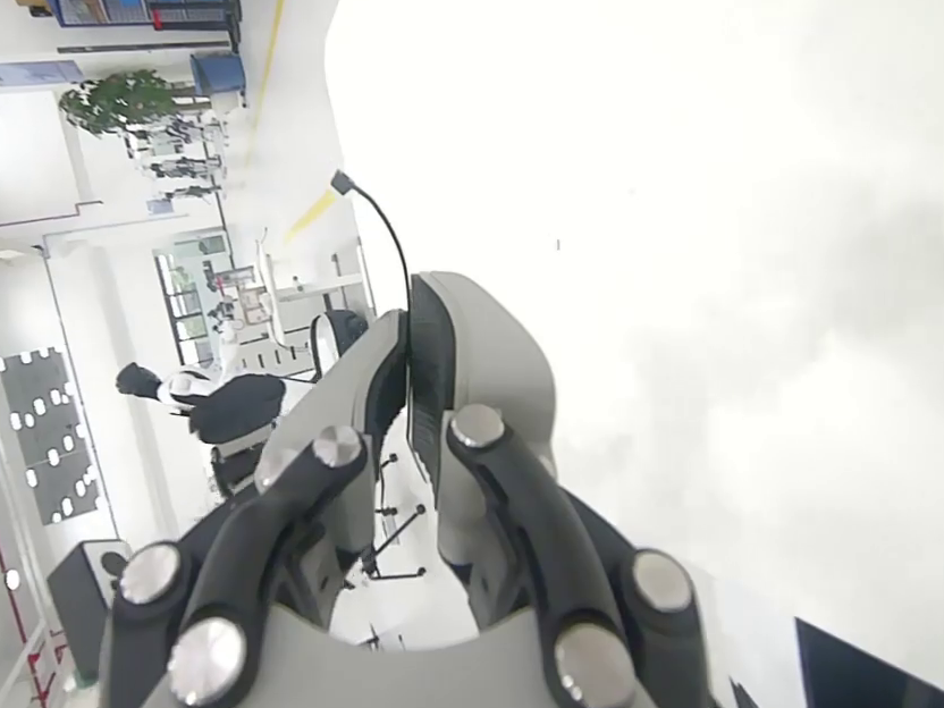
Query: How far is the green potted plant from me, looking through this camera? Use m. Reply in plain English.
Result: Looks like 5.41 m.
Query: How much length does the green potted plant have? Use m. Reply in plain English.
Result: It's about 1.15 m long.
